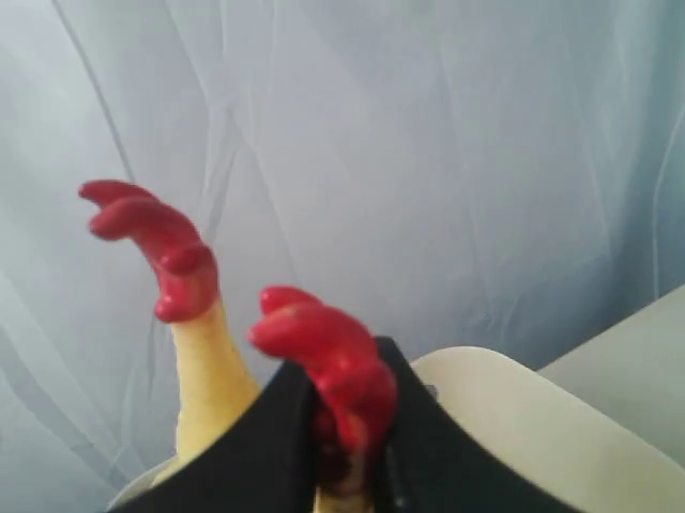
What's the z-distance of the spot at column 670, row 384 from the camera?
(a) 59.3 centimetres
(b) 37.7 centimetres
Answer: a
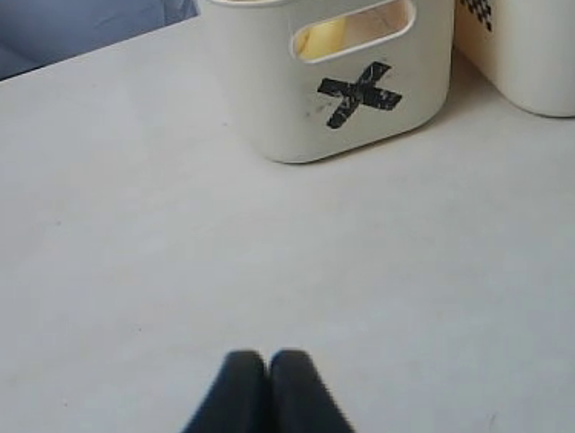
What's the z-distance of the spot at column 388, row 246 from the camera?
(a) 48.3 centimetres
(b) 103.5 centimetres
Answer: a
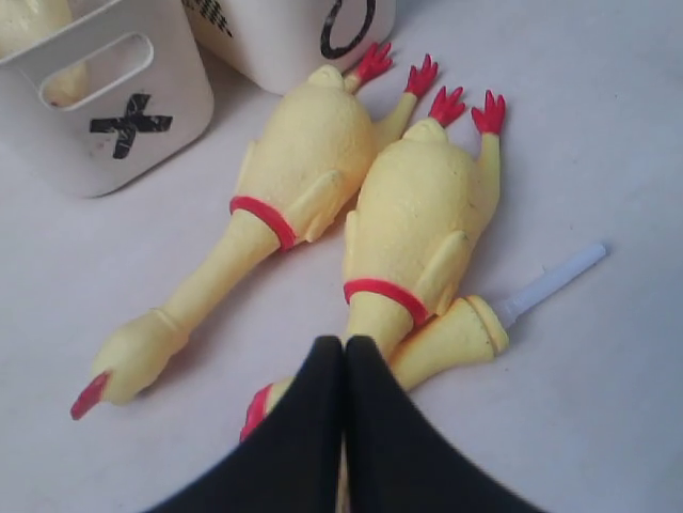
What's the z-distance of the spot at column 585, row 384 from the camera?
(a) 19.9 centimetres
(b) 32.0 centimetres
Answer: b
